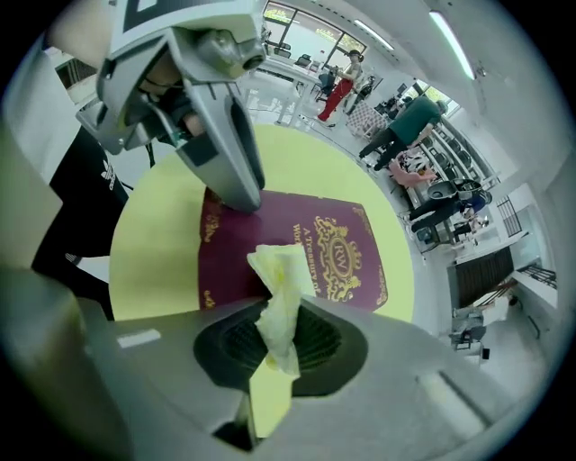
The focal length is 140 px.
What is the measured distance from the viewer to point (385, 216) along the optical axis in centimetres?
30.3

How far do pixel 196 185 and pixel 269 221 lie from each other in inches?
5.15

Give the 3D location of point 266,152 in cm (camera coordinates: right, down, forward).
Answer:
(-3.5, -13.9, 23.3)

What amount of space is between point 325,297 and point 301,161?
0.243 metres

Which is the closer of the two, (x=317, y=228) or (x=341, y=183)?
(x=317, y=228)

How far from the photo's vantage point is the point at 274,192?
146 mm

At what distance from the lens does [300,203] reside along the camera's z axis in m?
0.151

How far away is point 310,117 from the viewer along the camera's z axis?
2103 mm

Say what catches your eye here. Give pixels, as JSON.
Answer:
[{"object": "crumpled pale yellow cloth", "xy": [281, 289]}]

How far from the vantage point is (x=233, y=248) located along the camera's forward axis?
113 mm

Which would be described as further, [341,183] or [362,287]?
[341,183]

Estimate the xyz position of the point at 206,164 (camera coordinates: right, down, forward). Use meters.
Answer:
(-0.053, -0.042, 0.079)

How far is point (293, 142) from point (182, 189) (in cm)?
24.2

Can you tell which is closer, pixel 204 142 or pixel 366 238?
pixel 204 142

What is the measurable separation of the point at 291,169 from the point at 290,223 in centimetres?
14.2

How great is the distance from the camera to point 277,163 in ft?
0.758

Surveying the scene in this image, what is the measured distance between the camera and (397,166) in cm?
192.0

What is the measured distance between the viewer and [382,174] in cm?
226.2
